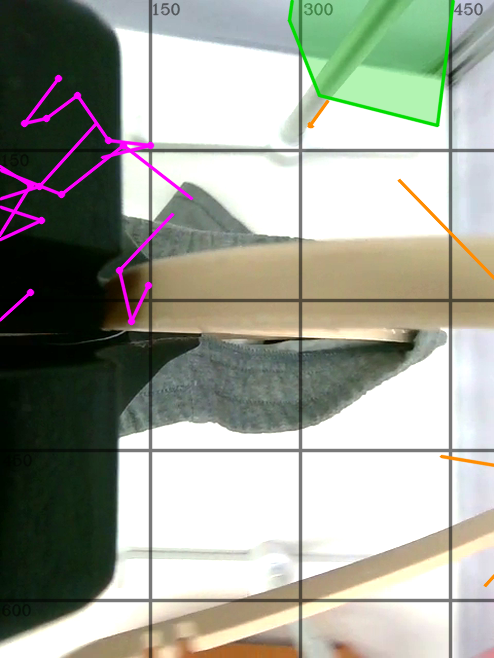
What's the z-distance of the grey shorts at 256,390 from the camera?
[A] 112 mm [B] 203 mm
B
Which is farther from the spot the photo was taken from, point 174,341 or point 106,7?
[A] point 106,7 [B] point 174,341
A
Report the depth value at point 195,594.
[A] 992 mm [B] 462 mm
B
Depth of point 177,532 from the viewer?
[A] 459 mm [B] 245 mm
A
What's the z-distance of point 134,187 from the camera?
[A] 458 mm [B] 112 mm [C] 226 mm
A
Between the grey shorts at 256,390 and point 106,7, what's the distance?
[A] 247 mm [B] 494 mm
B
